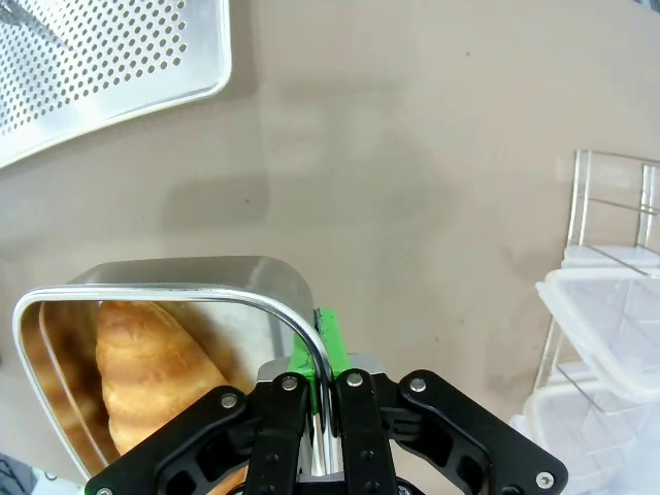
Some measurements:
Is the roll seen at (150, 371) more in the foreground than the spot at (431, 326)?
Yep
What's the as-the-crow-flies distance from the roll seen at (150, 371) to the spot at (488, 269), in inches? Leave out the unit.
9.6
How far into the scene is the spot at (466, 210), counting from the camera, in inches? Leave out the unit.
10.5
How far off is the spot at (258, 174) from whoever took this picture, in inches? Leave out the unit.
10.5
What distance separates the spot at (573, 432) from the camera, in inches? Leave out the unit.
12.2
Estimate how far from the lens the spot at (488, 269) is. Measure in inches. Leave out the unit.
10.8
